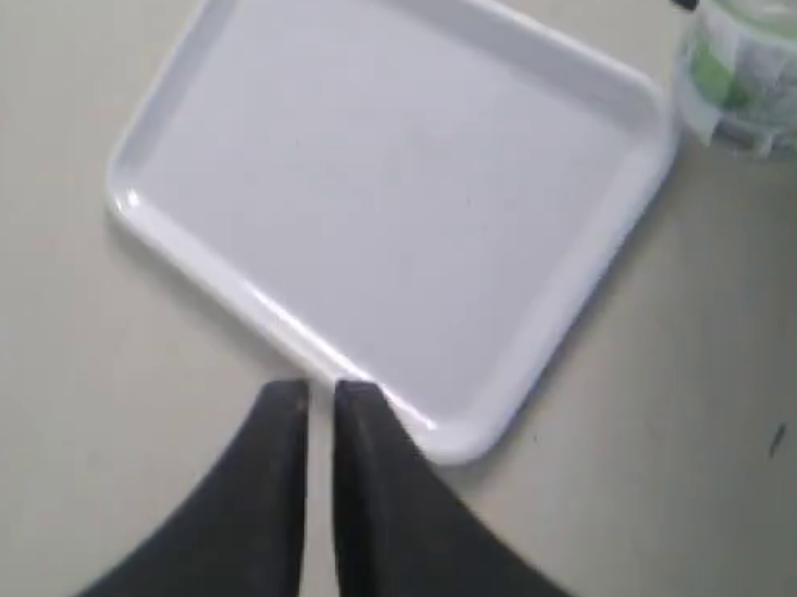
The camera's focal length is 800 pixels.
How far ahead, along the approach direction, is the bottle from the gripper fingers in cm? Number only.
14.0
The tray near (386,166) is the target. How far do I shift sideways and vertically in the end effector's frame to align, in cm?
3.3 to the right, 4.1 down
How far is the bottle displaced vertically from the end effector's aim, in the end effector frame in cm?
4.4 up
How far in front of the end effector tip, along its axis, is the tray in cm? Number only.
28.8
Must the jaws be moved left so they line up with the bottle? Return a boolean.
false
